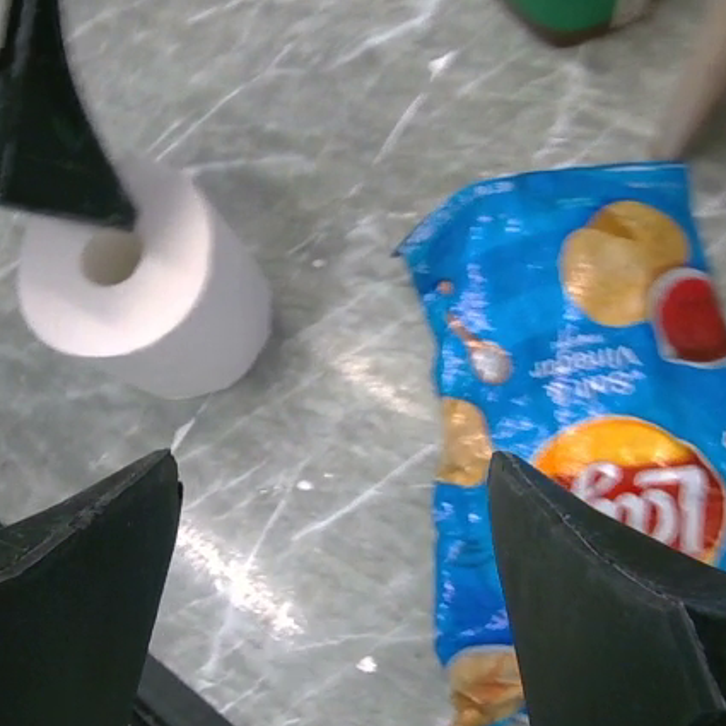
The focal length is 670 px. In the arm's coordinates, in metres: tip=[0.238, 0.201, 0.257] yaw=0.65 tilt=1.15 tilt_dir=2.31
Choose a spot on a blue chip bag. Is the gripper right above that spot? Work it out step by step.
Blue chip bag: at (586, 363)
Going straight down, the gripper lands at: (435, 529)
Offset right in the image ≈ 0.084 m
Offset up in the image ≈ 0.083 m
Image right, in the arm's axes = (cos(yaw), sin(yaw)) = (cos(0.65), sin(0.65)) = (0.796, 0.605)
Image up, in the arm's axes = (-sin(yaw), cos(yaw)) = (-0.605, 0.796)
Move = offset right × image right + offset up × image up = 0.084 × (0.796, 0.605) + 0.083 × (-0.605, 0.796) = (0.017, 0.117) m
New position = tip + move = (0.238, 0.201) + (0.017, 0.117) = (0.255, 0.318) m
Length of the move = √(0.017² + 0.117²) = 0.118 m
Lined up (within 0.02 m)? 0.118 ≥ 0.02, so no
